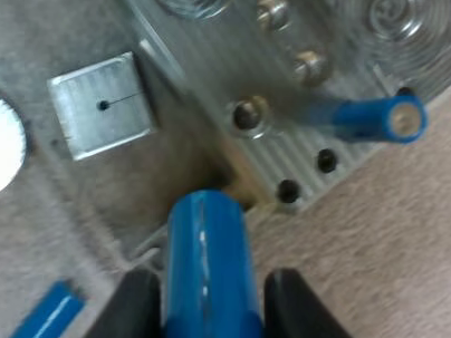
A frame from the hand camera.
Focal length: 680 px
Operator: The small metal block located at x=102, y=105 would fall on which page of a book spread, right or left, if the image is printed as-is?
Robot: Left.
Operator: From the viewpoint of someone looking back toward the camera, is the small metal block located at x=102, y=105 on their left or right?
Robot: Right.
